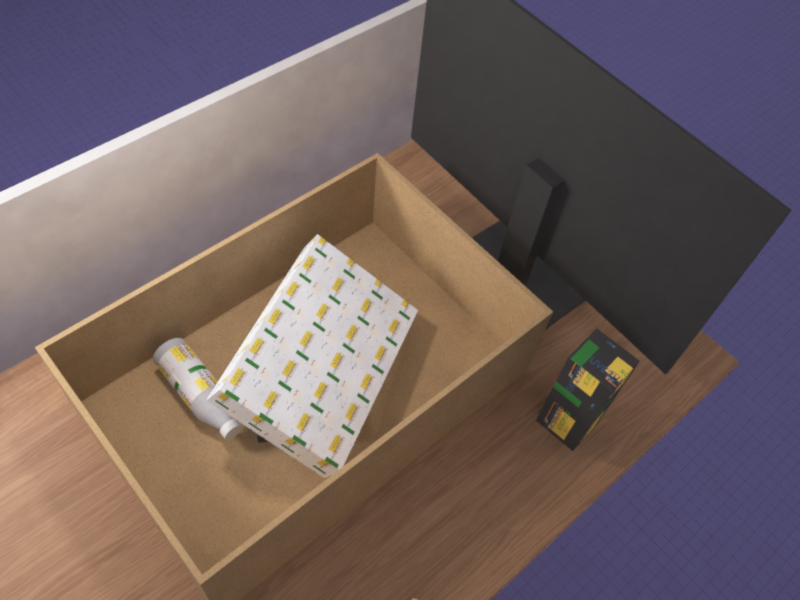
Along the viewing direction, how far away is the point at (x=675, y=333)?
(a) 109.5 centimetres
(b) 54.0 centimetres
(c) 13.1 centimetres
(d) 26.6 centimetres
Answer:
a
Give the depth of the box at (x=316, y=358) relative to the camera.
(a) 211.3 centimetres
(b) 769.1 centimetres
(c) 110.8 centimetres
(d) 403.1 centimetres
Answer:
c
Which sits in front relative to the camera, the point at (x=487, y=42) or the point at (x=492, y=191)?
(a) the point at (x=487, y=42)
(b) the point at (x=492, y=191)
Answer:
a
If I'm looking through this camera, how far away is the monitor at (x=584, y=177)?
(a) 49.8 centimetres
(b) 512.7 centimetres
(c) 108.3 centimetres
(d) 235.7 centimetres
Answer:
c
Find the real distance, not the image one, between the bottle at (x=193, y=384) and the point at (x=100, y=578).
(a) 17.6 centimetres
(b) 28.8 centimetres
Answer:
b
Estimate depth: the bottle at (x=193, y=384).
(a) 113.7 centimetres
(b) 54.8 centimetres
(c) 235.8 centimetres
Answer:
a
